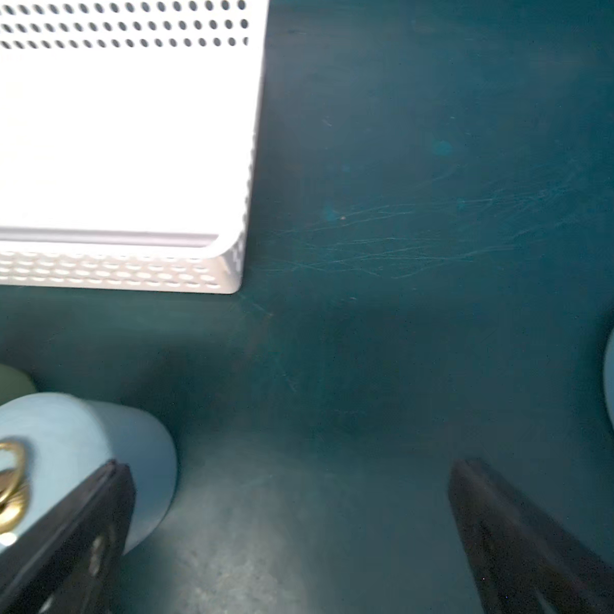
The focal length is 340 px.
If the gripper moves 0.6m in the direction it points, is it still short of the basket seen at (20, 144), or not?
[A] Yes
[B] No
[B]
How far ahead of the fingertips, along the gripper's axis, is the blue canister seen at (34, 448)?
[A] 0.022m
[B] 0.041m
[B]
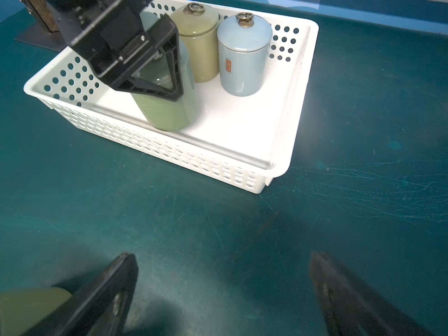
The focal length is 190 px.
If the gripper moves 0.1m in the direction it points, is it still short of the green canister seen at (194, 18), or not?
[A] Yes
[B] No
[A]
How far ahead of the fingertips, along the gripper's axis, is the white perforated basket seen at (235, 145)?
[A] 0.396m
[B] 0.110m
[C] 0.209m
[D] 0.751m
[C]
